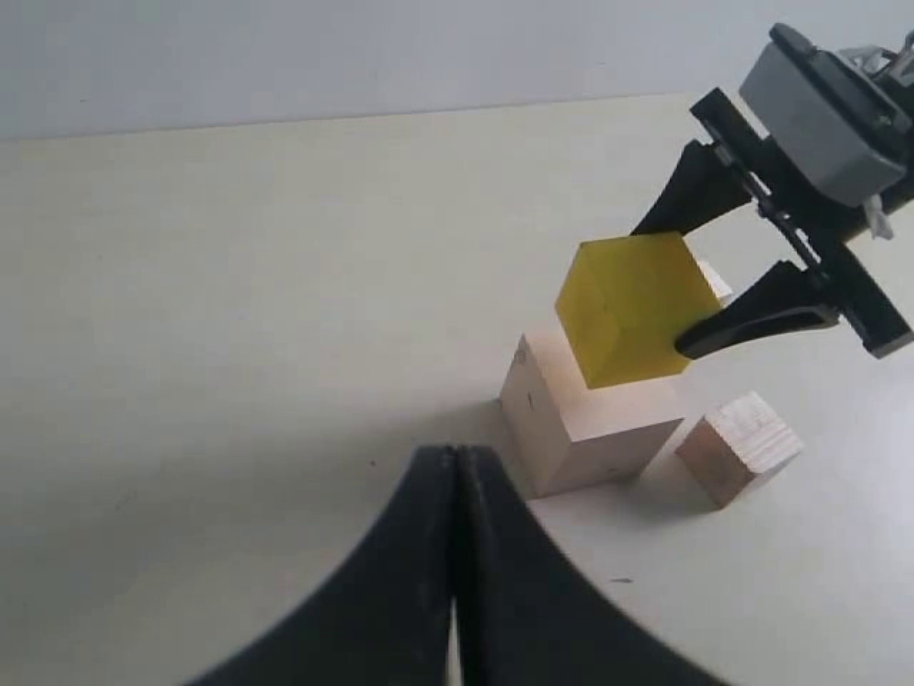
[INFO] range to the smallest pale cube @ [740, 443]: 45.7 centimetres.
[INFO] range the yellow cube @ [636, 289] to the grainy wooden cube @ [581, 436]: 9.8 centimetres.
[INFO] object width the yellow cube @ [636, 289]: 8.2 centimetres.
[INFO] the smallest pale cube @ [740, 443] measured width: 6.9 centimetres.
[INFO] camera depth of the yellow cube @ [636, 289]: 35.9 centimetres.
